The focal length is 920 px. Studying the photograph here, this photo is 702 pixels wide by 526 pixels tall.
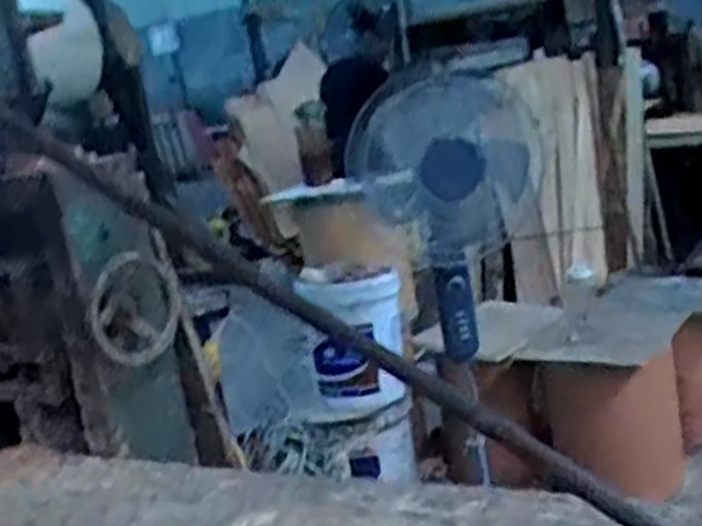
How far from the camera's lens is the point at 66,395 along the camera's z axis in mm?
1476

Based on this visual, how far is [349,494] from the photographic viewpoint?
44.58 inches

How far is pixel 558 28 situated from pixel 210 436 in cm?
169.3

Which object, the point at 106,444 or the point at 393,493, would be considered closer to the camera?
the point at 393,493

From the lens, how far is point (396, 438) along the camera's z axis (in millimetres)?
2623

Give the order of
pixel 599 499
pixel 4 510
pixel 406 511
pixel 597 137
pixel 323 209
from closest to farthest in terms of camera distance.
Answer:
pixel 599 499, pixel 406 511, pixel 4 510, pixel 323 209, pixel 597 137

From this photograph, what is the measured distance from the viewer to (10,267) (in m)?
1.394

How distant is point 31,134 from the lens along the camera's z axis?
4.200ft

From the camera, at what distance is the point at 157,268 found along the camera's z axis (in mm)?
1377

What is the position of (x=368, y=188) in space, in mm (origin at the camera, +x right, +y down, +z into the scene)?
(35, -152, 1886)

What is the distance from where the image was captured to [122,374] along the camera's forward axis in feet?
4.475

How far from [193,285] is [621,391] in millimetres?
1330

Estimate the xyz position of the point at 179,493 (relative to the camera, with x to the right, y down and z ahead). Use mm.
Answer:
(-224, 302, 1216)

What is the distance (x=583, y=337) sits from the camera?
2570mm

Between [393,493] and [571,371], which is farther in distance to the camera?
[571,371]

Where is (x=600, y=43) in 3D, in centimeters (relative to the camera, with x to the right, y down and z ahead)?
(67.9, -59.7, 248.7)

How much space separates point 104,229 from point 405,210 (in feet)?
2.201

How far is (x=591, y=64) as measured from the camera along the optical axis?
2.513 m

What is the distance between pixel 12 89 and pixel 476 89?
927 millimetres

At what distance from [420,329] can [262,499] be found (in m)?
1.656

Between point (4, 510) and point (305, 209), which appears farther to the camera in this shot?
point (305, 209)

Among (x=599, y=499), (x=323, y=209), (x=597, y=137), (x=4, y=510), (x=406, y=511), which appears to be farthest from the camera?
(x=597, y=137)

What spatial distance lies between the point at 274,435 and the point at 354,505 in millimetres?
863
